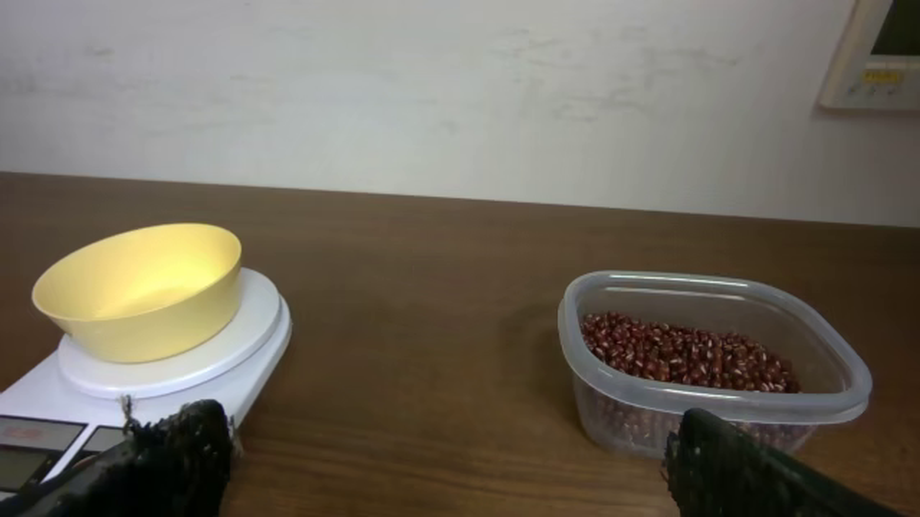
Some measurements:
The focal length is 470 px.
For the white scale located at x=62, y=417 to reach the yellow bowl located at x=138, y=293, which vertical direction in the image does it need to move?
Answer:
up
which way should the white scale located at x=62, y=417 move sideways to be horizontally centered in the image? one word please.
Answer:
right
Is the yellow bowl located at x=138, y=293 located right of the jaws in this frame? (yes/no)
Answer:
no
